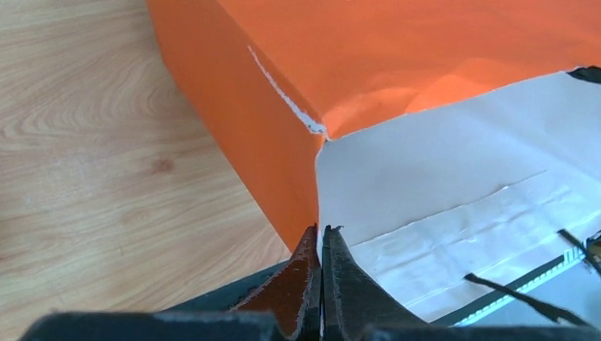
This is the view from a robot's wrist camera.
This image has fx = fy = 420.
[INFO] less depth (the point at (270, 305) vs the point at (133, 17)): the point at (270, 305)
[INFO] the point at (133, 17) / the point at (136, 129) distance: 8.3 cm
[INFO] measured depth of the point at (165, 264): 35.1 cm
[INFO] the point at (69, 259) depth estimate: 32.6 cm
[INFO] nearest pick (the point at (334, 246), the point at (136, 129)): the point at (334, 246)
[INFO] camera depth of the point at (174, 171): 34.6 cm
